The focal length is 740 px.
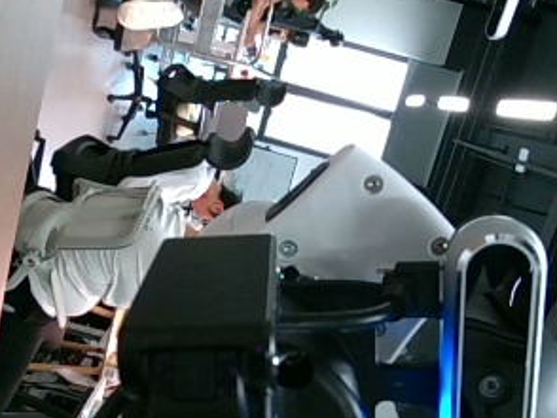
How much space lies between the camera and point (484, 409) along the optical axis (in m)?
0.245

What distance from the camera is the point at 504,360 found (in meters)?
0.246

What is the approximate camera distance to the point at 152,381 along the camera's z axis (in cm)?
13.7

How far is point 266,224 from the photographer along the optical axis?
0.294 meters

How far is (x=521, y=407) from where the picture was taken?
0.802 feet

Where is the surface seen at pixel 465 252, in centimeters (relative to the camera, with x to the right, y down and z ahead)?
(5.9, 1.4, 23.8)

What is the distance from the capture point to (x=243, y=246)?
182 millimetres

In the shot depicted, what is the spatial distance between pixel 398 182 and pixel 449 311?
0.234 feet

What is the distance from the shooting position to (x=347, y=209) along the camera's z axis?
294 mm

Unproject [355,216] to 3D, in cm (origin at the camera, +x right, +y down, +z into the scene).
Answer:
(3.0, 0.4, 29.3)

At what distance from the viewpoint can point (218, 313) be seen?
0.145 metres

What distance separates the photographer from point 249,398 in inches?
5.55

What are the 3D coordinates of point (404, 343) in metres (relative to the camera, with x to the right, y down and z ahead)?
(0.044, 0.048, 0.258)
